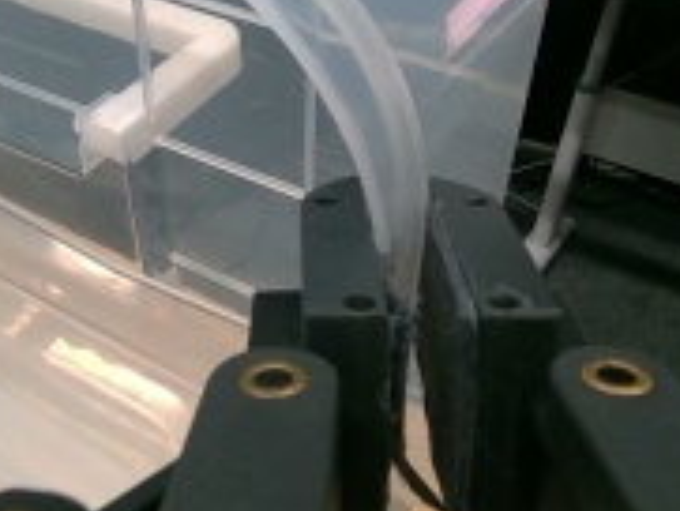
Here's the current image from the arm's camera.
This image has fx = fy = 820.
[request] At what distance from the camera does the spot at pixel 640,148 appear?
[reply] About 1.5 m.
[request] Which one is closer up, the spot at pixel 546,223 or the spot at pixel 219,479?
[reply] The spot at pixel 219,479.
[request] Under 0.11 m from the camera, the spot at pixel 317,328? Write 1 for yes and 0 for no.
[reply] 1
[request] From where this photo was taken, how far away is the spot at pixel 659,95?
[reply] About 1.6 m.
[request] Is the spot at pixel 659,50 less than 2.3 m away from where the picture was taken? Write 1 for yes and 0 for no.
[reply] 1
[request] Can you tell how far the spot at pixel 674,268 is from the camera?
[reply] About 1.7 m.
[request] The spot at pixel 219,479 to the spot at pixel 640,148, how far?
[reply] About 1.6 m.
